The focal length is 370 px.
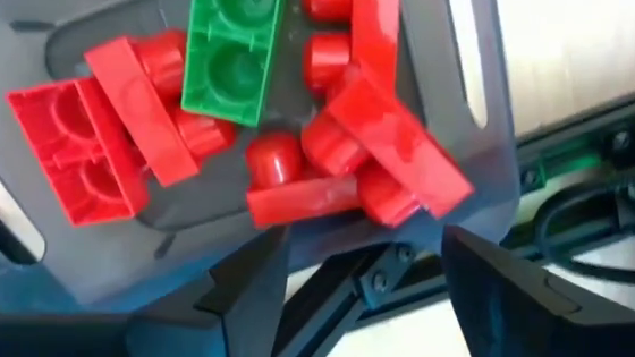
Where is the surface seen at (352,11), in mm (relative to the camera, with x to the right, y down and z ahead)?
(14, -67, 146)

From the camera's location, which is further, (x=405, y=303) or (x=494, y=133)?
(x=405, y=303)

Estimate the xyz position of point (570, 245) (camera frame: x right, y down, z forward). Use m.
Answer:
(0.144, 0.038, 0.203)

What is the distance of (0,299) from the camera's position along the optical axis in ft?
0.714

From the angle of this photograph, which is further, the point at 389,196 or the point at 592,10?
the point at 592,10

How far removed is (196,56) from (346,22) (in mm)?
67

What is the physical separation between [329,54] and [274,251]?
3.77 inches

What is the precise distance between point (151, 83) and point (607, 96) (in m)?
0.225

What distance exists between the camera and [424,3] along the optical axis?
17.4 cm

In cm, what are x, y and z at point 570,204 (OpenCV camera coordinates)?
(14.1, 1.5, 19.8)

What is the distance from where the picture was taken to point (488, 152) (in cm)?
19.6

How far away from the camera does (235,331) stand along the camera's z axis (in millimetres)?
64

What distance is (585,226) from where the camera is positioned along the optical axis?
0.200m

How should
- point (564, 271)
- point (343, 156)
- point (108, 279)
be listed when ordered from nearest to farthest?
point (343, 156)
point (564, 271)
point (108, 279)

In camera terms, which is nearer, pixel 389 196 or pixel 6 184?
pixel 389 196

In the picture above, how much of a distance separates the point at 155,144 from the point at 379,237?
108 millimetres

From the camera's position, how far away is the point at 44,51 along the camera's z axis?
19.1cm

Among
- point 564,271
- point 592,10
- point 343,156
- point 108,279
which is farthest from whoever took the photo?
point 108,279

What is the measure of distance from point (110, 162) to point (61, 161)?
0.026 m

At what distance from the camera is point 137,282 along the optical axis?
0.798 ft

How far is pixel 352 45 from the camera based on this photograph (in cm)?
14.9

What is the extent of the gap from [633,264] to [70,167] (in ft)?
1.047

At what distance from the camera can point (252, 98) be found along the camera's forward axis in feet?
0.535
